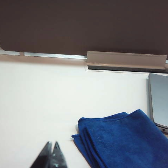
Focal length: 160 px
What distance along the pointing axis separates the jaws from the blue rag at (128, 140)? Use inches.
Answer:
6.0
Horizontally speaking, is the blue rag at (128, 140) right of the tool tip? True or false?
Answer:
True.
